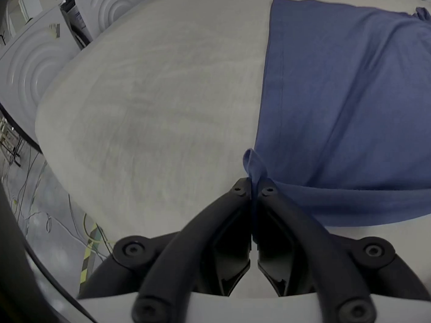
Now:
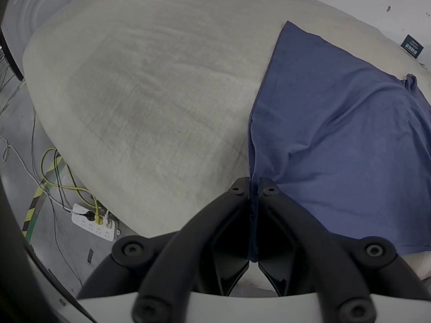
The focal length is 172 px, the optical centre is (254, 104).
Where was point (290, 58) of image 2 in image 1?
[289, 26]
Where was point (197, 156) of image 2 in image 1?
[208, 163]
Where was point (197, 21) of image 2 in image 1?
[182, 31]
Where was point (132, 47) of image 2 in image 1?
[122, 77]
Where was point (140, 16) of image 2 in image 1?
[126, 49]
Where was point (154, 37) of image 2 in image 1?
[142, 60]
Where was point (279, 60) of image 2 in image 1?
[278, 31]
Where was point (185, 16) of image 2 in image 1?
[169, 32]
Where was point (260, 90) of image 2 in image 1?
[267, 63]
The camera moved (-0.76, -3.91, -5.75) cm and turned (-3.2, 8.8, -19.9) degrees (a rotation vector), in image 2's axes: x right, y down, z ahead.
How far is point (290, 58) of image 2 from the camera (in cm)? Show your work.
Same point in image 1: (289, 26)
Lens distortion: too large to triangulate
Depth by eye: about 34.7 cm
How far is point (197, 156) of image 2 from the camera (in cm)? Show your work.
Same point in image 1: (208, 163)
Lens distortion: too large to triangulate
Depth by eye: about 19.3 cm
